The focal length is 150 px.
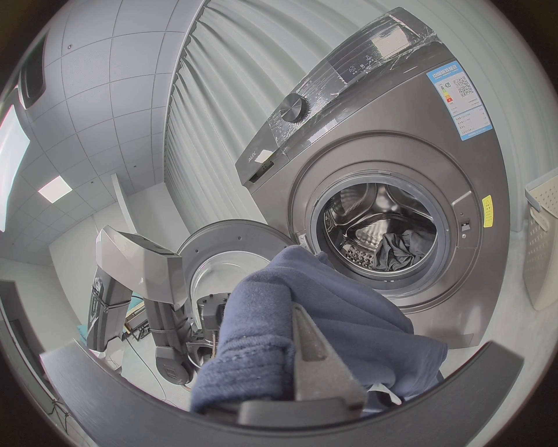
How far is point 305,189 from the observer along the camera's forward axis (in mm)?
357

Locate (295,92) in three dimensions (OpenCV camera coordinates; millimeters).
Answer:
(31, -259, 242)

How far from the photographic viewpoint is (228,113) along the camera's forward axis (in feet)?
3.30

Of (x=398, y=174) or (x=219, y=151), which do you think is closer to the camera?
(x=398, y=174)

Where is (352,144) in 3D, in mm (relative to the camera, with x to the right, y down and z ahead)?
(130, -141, 235)

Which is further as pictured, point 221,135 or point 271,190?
point 221,135

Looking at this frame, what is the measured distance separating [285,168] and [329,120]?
0.15 metres

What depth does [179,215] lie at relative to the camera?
327.0cm

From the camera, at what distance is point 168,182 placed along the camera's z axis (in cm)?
304.0

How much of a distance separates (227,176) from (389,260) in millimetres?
1415

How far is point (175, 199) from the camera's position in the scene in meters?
3.07

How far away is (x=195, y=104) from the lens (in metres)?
1.20

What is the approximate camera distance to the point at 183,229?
10.641 ft

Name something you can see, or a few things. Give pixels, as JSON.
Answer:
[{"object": "cloth", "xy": [349, 326]}]

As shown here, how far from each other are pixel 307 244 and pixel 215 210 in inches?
67.89

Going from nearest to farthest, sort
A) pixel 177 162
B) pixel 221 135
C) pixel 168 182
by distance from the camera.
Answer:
1. pixel 221 135
2. pixel 177 162
3. pixel 168 182

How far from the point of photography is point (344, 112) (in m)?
0.21

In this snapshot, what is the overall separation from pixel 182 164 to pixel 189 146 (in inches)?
19.92
